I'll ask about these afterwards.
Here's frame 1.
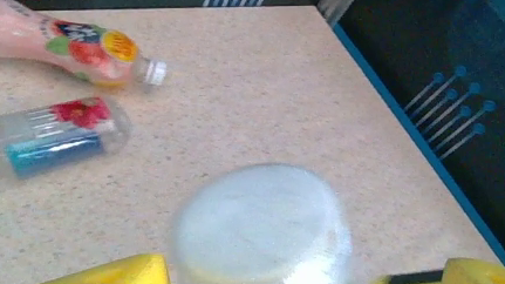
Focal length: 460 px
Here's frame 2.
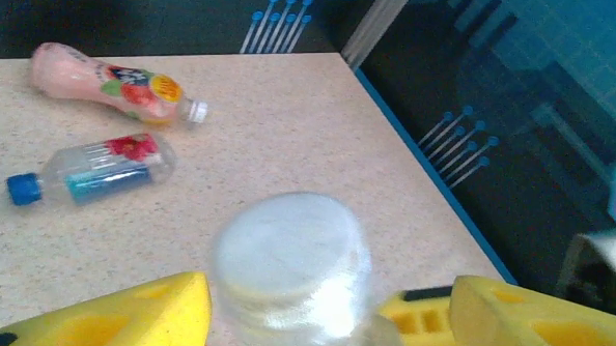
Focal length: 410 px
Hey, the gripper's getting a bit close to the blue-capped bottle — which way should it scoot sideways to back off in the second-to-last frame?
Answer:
Right.
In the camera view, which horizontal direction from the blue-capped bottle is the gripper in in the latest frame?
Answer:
Right.
